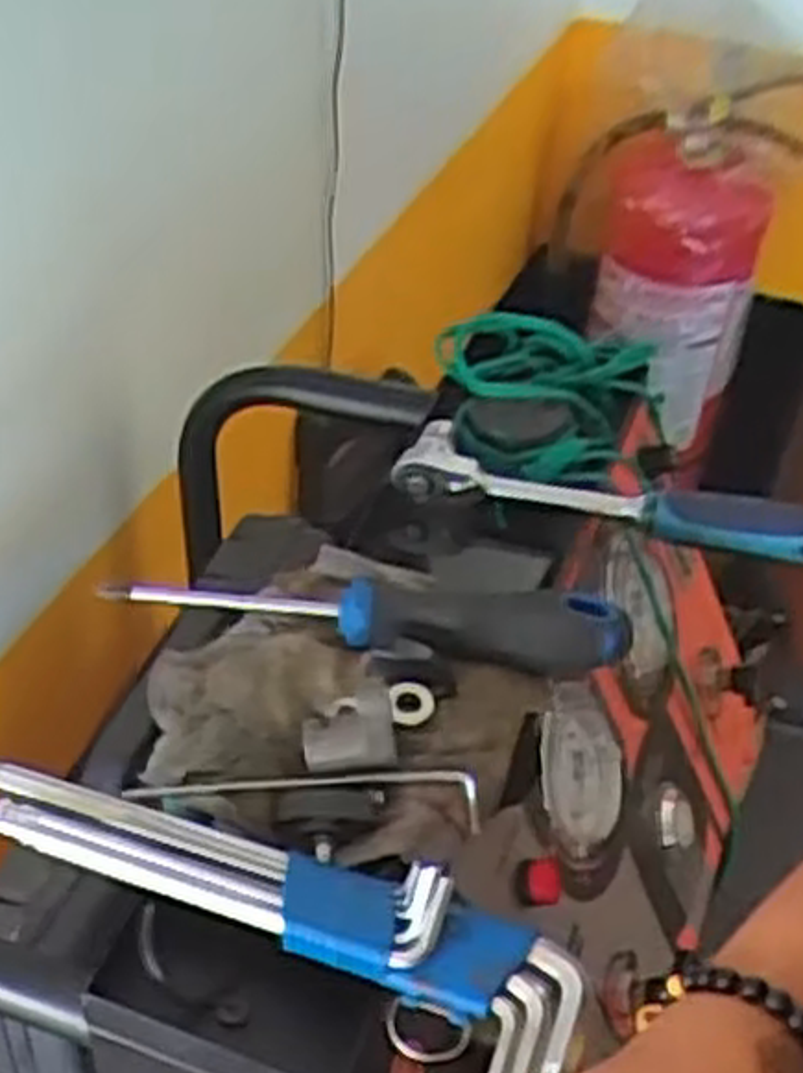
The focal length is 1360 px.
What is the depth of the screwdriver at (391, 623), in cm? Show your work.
Edges: (104, 586), (629, 643)
True span parallel to the image plane: about 21.0 cm
Span in pixels = sqrt((629 - 104)^2 + (643 - 586)^2) = 528 px
Distance from the camera = focal length * true span / span in pixels = 1360 * 21.0 / 528 = 54.1 cm
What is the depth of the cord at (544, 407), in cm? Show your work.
Edges: (437, 357), (651, 357)
True span parallel to the image plane: about 10.3 cm
Span in pixels = 651 - 437 = 214 px
Distance from the camera = focal length * true span / span in pixels = 1360 * 10.3 / 214 = 65.5 cm
